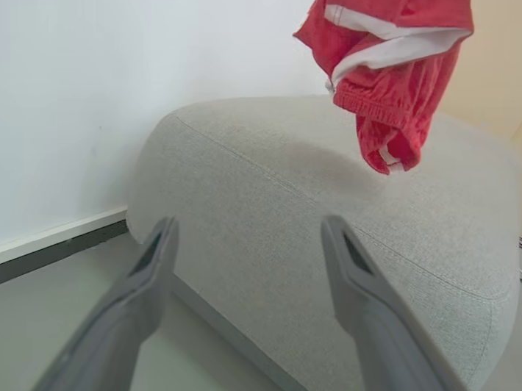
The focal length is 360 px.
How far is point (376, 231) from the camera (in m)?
0.412
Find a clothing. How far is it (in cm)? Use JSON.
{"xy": [387, 25], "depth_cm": 31.2}
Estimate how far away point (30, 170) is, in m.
0.525
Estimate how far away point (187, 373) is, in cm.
53.7
